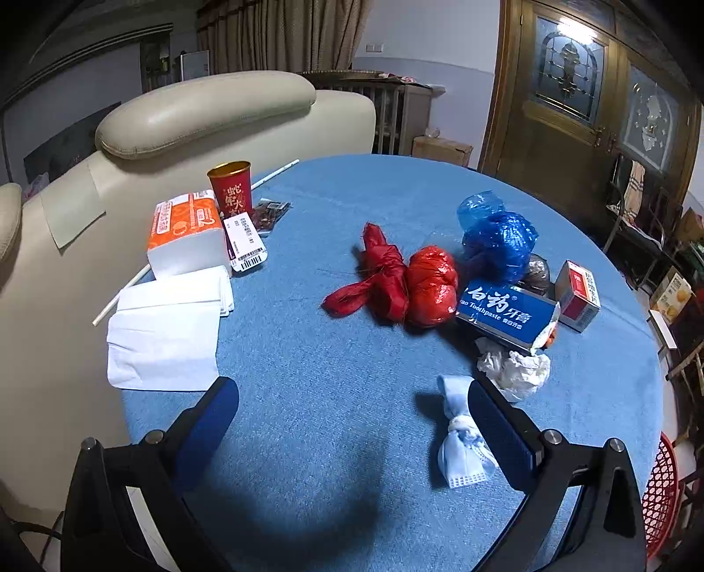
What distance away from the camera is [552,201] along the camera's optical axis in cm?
193.2

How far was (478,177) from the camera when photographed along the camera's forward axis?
59.8cm

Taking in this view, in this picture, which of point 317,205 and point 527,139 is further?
point 527,139

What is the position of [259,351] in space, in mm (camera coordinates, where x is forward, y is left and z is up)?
(227, 81, -44)

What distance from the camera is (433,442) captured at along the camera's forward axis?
0.174m

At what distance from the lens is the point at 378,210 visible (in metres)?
0.413

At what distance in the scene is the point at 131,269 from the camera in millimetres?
368

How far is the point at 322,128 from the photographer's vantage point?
2.087 ft

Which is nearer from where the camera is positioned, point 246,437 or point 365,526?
point 365,526

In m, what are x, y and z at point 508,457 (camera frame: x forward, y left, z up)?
(0.068, -0.053, -0.052)

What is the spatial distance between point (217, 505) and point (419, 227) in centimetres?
40.8

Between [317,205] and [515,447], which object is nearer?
[515,447]

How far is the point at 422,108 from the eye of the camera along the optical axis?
1.810 m

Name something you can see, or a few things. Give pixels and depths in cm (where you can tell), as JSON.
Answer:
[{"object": "paper slip", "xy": [244, 242], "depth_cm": 31.0}, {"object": "red basket", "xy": [660, 493]}, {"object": "face mask", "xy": [462, 445], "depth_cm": 15.0}]

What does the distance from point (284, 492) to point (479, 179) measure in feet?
2.396

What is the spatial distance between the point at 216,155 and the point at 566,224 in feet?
2.579

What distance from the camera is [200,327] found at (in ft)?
0.699

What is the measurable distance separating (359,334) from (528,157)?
2.647 meters
